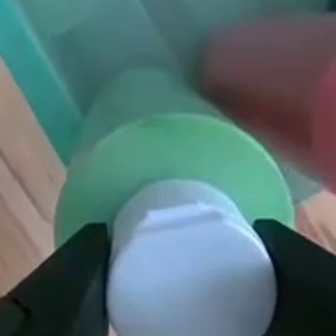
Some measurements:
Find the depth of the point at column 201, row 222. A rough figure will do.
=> 88 millimeters
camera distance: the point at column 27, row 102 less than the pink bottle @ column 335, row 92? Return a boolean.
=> false
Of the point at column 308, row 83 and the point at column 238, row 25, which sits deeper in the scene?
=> the point at column 238, row 25
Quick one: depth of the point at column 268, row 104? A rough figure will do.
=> 164 millimeters
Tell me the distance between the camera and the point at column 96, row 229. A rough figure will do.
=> 100 millimeters
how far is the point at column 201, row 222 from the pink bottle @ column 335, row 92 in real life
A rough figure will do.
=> 59 millimeters
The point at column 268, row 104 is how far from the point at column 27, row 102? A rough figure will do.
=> 125 millimeters
